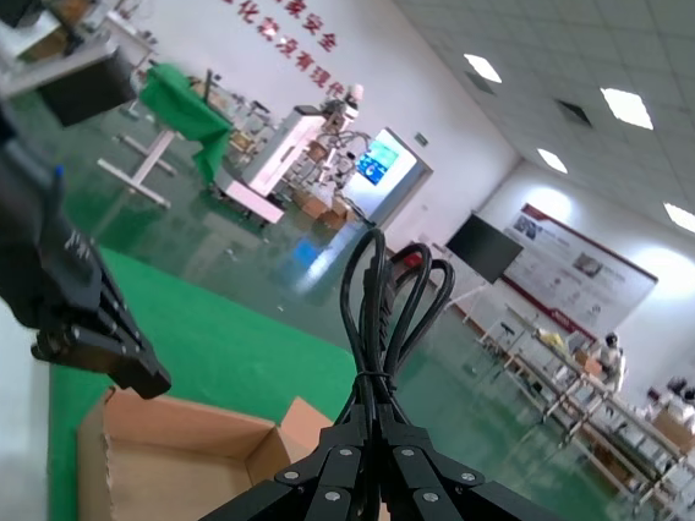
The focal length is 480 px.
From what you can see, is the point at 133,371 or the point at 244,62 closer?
the point at 133,371

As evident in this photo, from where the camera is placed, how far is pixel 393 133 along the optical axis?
7.513m

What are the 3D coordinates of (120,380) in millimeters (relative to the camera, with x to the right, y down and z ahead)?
(-157, 83, 334)

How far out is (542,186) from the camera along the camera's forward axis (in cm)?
763.9

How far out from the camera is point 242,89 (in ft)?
22.174

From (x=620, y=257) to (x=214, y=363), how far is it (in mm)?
6941

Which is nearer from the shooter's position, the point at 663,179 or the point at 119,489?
the point at 119,489

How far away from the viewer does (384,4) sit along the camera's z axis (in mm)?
6951

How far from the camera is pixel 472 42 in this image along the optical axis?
624.5 cm

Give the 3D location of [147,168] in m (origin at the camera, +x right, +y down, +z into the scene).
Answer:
(-1.741, -0.805, 4.178)

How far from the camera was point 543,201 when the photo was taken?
7469 millimetres

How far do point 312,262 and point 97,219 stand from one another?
2473 mm

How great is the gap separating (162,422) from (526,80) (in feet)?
21.659

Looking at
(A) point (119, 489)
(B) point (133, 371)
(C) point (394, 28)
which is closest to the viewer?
(B) point (133, 371)

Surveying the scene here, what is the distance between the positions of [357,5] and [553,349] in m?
5.402

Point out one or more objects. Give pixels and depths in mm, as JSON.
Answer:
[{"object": "empty box", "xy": [173, 456], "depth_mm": 430}]

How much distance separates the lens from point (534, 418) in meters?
4.794

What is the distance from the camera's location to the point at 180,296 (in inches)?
27.52
